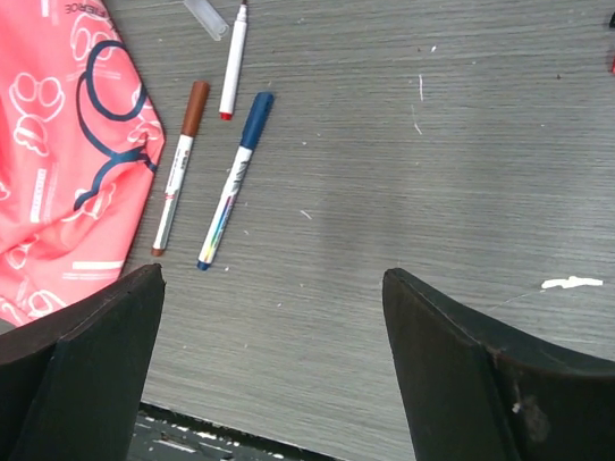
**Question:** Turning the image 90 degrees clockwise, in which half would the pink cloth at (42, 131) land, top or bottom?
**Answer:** Top

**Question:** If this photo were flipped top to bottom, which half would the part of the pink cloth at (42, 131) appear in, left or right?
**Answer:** Left

